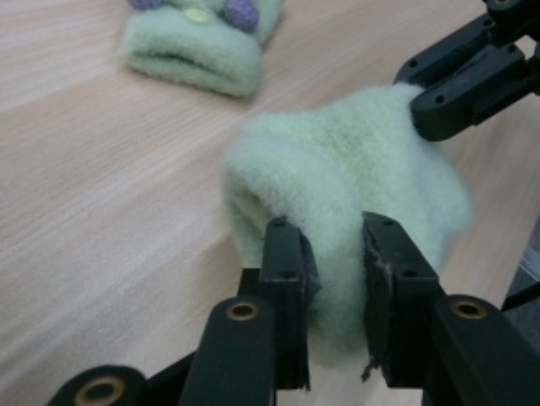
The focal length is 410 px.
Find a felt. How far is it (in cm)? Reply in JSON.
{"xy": [203, 54], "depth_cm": 17.0}
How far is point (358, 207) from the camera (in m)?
0.101
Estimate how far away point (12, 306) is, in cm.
11.4
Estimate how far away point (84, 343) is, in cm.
11.6
